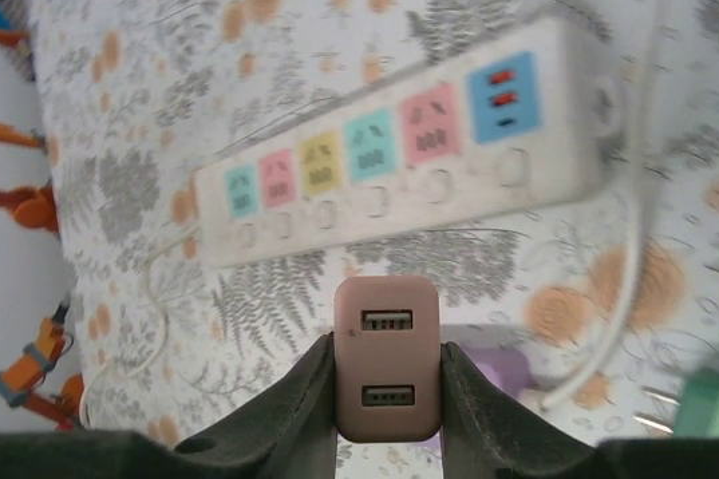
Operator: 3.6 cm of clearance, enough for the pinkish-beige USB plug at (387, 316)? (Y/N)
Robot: Y
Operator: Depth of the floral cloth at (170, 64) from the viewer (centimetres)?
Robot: Maybe 47.2 cm.
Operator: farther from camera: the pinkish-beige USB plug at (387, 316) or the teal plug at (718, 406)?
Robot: Probably the teal plug.
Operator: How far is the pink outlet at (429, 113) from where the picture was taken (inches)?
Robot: Roughly 10.3 in.
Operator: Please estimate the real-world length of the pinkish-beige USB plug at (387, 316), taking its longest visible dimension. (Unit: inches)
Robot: It's about 1.5 in long.
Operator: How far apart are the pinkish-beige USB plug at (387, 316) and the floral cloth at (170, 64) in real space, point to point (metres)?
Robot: About 0.451 m, straight-line.
